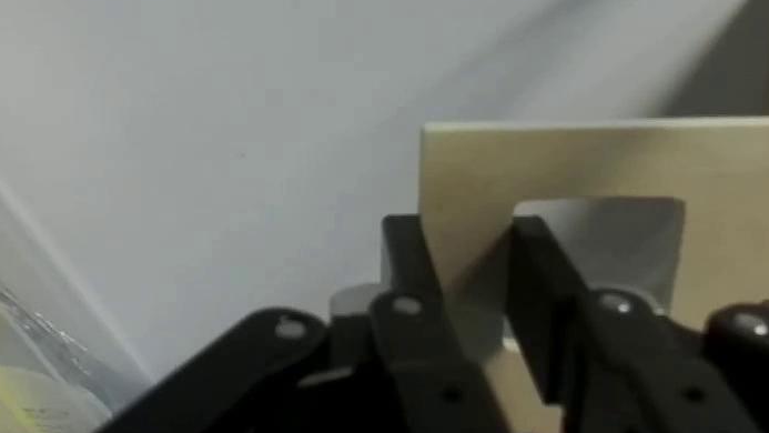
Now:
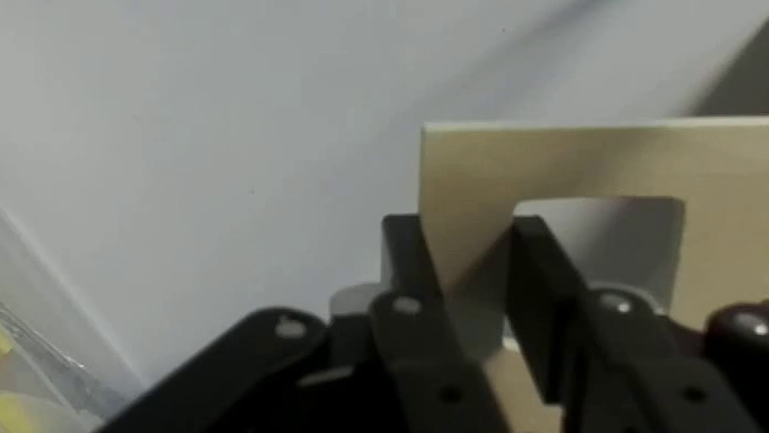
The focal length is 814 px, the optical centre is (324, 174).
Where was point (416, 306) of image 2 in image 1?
on the gripper
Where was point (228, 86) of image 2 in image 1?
[217, 45]
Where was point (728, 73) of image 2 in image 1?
[725, 32]
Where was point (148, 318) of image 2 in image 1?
[136, 286]
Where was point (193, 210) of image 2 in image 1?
[182, 175]
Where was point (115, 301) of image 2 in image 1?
[103, 269]
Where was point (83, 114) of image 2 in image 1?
[69, 76]
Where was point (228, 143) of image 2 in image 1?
[217, 105]
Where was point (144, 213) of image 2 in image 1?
[132, 178]
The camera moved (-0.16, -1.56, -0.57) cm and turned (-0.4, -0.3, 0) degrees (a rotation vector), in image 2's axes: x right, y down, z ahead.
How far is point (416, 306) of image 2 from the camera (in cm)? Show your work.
Match in image 1: it moves with the camera, so can't triangulate
Depth by eye ~ 12.7 cm
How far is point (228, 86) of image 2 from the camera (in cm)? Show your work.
Match in image 1: (217, 45)
Lens distortion: small
With the camera's turn undone = (217, 45) rotated by (0.4, 0.3, 0) degrees = (221, 39)
Parallax in y = 39 - 86 = -47 px
Pixels from centre = 39 - 174 = -135 px
Depth = (focal length * move down - pixels from centre * move ahead) / parallax = (814 * (-1.56) - (-135) * (-0.57)) / (-47) = (-1269.84 - 76.95) / (-47) = -1346.79 / (-47) = 28.7 cm
